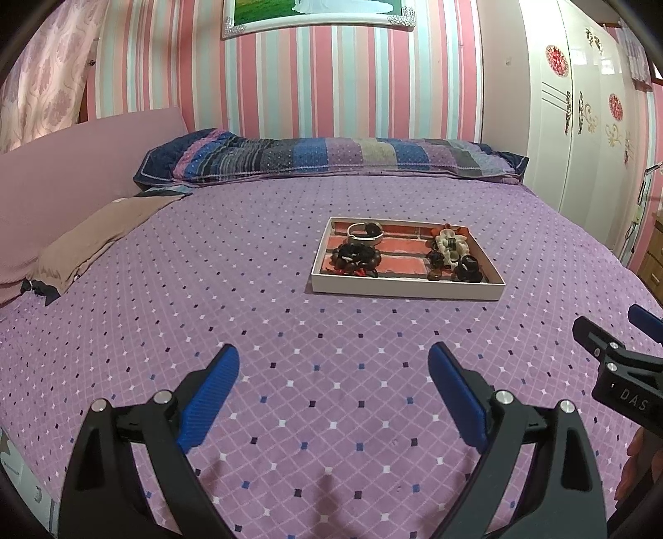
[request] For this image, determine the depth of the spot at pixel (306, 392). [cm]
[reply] From the viewpoint of this photo, the spot at pixel (306, 392) is 26.3 cm away.
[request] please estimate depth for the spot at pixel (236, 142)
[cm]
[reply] The camera sees the spot at pixel (236, 142) at a depth of 142.7 cm.
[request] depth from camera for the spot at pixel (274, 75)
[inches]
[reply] The range from the camera to the spot at pixel (274, 75) is 53.9 in.
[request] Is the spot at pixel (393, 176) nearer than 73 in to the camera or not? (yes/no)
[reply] Yes.
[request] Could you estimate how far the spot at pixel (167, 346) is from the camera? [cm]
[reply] The distance between the lens and the spot at pixel (167, 346) is 30.4 cm.
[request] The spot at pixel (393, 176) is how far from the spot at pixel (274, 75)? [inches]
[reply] The spot at pixel (274, 75) and the spot at pixel (393, 176) sit about 47.1 in from each other.
